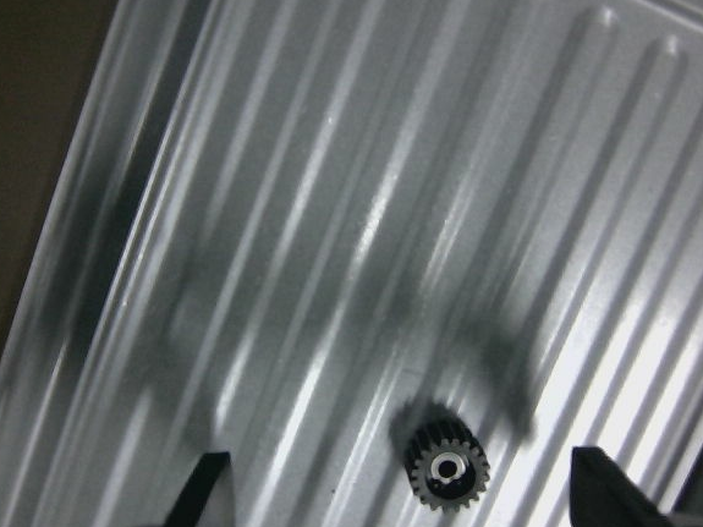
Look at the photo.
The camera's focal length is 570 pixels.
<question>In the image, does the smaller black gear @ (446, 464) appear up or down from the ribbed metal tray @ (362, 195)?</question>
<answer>Down</answer>
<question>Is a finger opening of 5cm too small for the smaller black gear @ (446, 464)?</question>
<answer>Nope</answer>
